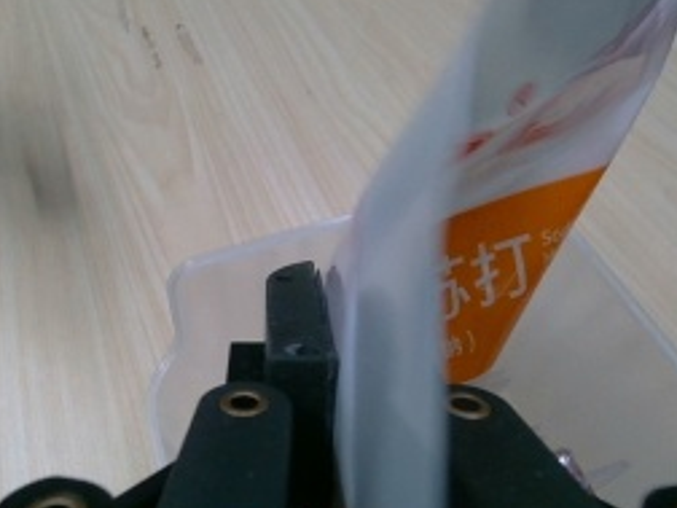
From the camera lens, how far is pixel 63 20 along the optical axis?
40.7cm

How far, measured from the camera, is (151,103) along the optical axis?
357 millimetres

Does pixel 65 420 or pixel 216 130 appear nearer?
pixel 65 420

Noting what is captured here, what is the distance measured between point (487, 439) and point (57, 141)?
1.106 ft

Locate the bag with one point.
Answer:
(514,197)

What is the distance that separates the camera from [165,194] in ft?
1.025

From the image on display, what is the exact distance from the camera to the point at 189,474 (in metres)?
0.058

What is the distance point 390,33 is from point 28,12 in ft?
0.879

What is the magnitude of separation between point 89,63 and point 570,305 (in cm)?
32.8

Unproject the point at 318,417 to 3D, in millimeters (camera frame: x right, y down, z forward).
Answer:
(-3, 22, 80)

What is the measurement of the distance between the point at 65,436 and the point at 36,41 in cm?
29.6

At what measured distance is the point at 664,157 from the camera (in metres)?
0.347

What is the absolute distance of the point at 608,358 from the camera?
27.0 cm

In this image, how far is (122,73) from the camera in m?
0.374

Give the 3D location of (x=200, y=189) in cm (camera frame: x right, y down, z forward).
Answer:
(-7.7, -3.6, 31.6)

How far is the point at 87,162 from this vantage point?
32.4cm

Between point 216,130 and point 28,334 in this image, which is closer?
point 28,334

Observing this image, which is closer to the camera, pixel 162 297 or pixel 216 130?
pixel 162 297
